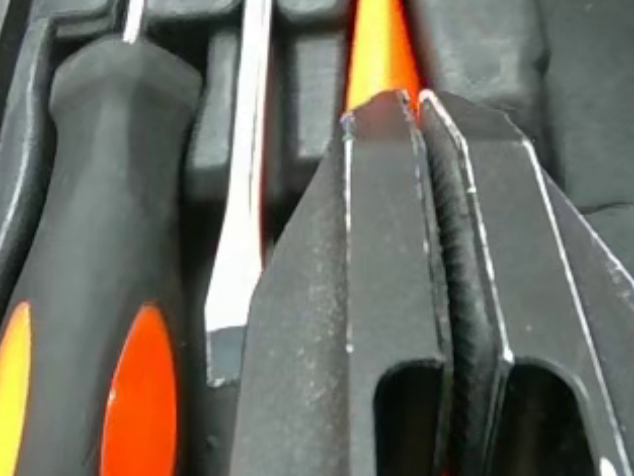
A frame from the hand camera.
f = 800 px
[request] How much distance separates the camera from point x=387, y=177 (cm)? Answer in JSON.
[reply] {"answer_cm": 7.1}
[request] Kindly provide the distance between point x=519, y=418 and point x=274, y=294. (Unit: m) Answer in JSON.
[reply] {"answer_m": 0.021}
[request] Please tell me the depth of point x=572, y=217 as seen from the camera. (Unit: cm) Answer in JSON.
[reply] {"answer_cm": 6.9}
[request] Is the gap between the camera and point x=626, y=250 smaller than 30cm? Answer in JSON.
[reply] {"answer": true}
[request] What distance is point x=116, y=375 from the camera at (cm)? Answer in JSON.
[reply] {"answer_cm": 10.2}
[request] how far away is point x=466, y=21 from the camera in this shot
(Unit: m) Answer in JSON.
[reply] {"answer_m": 0.125}
